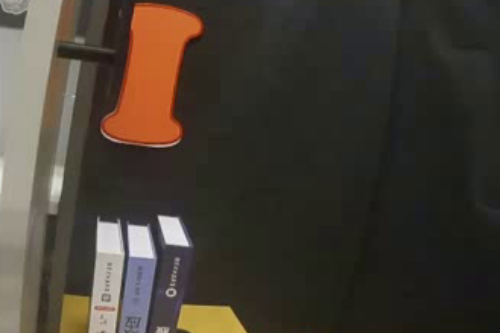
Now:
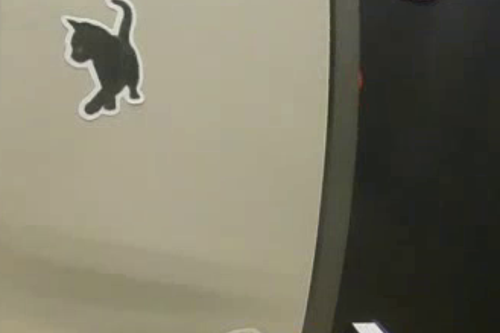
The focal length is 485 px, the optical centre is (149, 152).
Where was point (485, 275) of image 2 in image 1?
[304, 209]
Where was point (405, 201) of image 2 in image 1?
[227, 133]
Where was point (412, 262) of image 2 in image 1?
[232, 186]
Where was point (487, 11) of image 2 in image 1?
out of view
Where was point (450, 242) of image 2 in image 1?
[269, 174]
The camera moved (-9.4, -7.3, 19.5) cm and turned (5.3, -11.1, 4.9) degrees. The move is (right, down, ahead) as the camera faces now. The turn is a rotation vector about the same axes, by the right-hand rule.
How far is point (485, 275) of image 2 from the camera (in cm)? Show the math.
Same point in image 1: (304, 209)
Lens distortion: too large to triangulate
Estimated depth ≈ 75.5 cm
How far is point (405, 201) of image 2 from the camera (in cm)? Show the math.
Same point in image 1: (227, 133)
Lens distortion: too large to triangulate
Estimated depth ≈ 76.3 cm
